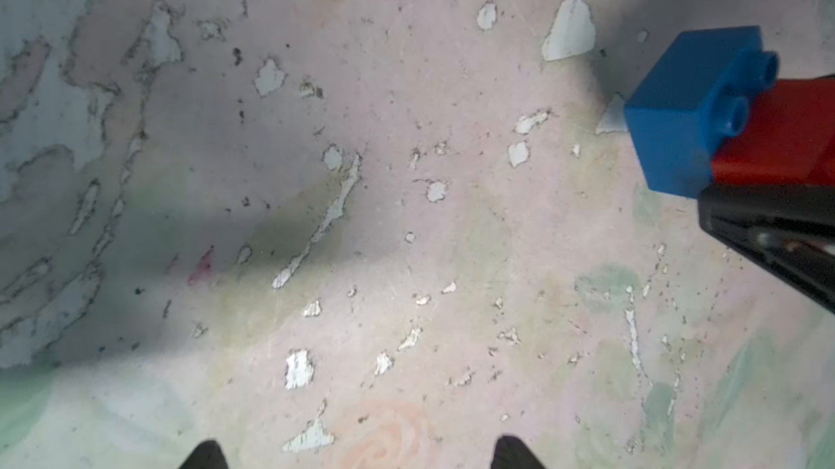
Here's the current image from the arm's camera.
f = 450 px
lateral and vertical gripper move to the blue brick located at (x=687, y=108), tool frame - right by 8.4cm, then up by 5.3cm
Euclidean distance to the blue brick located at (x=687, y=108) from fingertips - 11.1cm
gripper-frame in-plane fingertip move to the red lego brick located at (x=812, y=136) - right by 11.0cm, then up by 4.9cm
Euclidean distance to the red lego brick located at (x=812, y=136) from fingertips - 12.7cm
